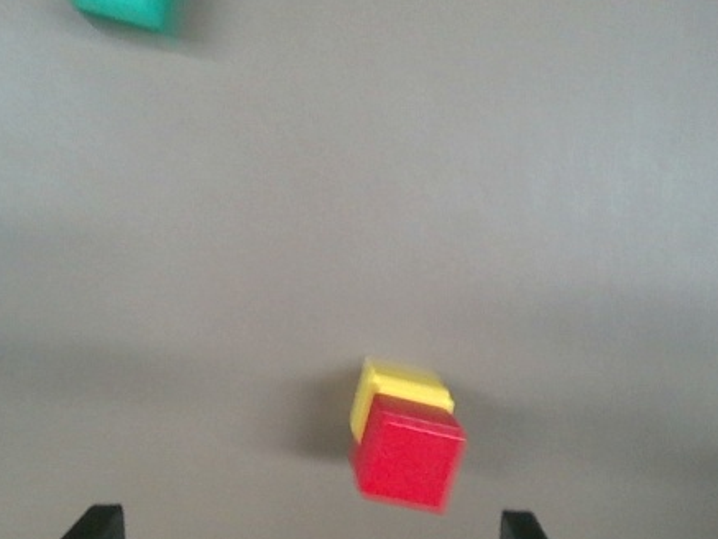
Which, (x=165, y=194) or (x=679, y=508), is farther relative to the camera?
(x=679, y=508)

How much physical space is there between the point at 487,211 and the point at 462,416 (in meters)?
0.146

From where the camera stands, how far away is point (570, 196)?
44.0cm

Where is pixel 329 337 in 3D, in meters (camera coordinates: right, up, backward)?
(-0.020, -0.047, -0.438)

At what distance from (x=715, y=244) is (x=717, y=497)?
19.2 centimetres

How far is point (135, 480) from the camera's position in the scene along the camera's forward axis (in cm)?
43.8

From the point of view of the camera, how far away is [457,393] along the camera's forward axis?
1.471 feet

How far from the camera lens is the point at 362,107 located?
1.390ft

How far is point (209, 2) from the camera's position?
16.10 inches

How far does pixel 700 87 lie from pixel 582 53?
8.6 cm

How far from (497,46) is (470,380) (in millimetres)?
226

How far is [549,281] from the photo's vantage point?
445 millimetres

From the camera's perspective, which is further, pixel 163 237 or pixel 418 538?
pixel 418 538

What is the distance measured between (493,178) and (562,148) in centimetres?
5.1

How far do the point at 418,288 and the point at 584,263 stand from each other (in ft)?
0.386

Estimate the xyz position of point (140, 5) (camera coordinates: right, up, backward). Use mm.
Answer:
(-122, 147, -361)

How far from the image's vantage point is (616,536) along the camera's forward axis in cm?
46.9

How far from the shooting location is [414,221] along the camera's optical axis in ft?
1.424

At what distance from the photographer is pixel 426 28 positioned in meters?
0.421

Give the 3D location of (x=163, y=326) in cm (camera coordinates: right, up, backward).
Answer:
(-13.3, -3.9, -42.9)
